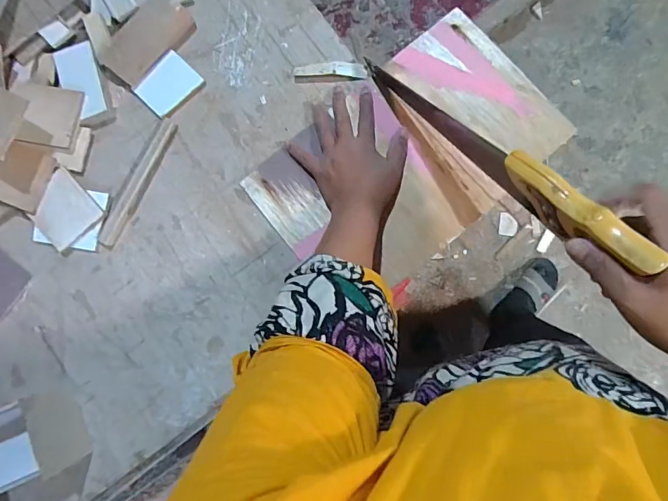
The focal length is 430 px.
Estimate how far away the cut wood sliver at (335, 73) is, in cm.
55.2
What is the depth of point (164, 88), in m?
0.553
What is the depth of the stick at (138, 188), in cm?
55.2
